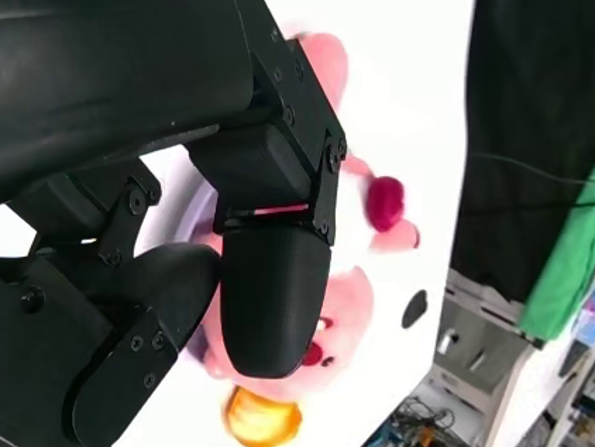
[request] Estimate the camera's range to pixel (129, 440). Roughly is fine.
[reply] 41 cm
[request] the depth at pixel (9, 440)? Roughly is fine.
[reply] 8 cm
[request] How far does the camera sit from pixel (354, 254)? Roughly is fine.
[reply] 35 cm
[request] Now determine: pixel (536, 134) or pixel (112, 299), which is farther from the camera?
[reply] Pixel (536, 134)
